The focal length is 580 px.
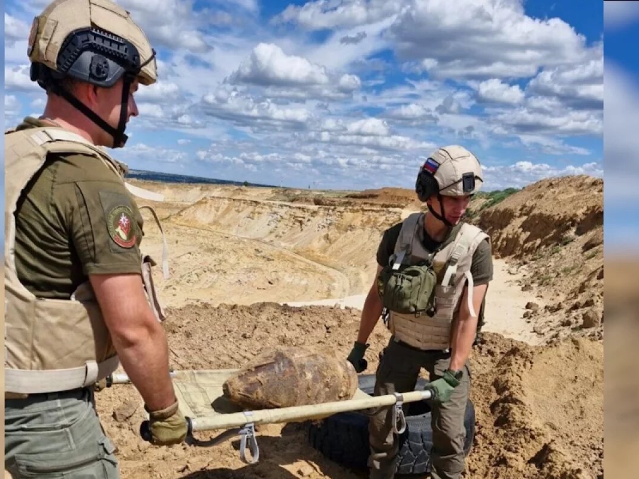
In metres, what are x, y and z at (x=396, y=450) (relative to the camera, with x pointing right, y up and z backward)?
(0.57, -1.55, -4.30)

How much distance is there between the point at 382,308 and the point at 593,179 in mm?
20826

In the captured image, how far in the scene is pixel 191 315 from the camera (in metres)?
9.53

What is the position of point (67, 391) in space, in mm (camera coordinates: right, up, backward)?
(-933, -563, -2141)

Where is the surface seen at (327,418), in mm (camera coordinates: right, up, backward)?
(67, -1550, -5046)

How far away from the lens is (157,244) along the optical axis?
88.7 ft

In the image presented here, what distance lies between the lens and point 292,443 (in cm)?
548

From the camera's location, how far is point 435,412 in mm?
4037

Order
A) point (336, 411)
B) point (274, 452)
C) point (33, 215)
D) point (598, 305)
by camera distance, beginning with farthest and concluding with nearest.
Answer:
point (598, 305), point (274, 452), point (336, 411), point (33, 215)

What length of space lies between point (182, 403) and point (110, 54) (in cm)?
196

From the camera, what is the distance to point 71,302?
2.05 m

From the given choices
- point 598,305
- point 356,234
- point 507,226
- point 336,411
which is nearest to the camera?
point 336,411

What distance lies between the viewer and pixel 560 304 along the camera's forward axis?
12.2m

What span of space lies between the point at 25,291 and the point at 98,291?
246mm

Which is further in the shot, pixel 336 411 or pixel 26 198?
pixel 336 411

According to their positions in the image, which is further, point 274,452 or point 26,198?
point 274,452

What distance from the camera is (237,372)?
3.79 m

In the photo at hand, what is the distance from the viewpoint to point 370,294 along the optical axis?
4.37m

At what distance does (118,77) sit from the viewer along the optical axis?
221cm

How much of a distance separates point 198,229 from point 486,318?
2582 centimetres

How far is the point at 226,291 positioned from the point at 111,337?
17.4 metres

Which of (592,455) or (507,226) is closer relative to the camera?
(592,455)

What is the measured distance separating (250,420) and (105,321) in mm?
1136
